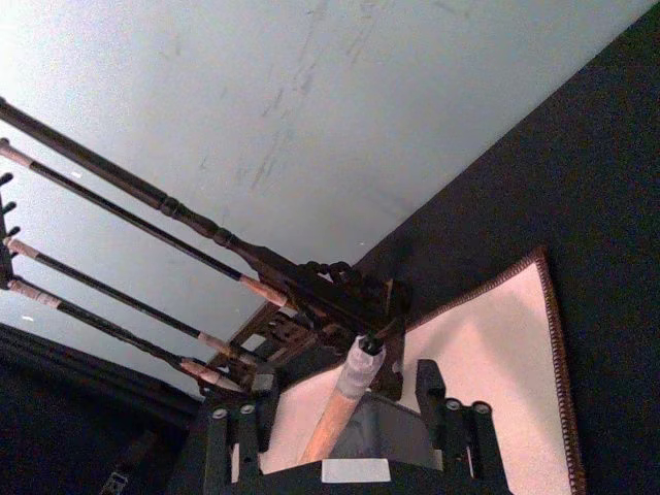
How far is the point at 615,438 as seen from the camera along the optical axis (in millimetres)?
157

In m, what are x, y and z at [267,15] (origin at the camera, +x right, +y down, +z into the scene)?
(-0.049, -0.188, 0.326)

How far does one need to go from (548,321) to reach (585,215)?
0.066 meters

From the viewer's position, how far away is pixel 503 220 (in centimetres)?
29.0

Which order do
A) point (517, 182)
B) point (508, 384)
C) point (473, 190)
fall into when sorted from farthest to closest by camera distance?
1. point (473, 190)
2. point (517, 182)
3. point (508, 384)

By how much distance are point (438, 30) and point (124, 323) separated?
810 millimetres

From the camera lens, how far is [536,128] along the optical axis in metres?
0.306

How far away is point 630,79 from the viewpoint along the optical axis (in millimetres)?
244

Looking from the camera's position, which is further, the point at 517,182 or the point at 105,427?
the point at 105,427

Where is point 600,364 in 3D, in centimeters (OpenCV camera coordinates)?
(12.0, 5.1, 17.6)

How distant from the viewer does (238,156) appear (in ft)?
1.452

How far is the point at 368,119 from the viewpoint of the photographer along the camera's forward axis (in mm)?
375

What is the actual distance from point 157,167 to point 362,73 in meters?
0.275

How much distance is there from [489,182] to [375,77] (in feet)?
0.425

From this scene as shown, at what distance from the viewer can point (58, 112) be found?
1.471 ft

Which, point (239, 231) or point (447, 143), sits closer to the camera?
point (447, 143)

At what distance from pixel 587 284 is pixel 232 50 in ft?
1.064

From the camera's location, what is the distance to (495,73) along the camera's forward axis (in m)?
0.320

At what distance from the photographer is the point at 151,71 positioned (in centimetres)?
38.6

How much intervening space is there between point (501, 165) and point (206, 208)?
0.353 meters

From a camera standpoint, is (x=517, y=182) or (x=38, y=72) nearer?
(x=517, y=182)

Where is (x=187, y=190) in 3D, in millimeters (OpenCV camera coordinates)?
(-173, -71, 500)

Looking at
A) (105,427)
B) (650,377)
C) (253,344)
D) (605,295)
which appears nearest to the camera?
(650,377)
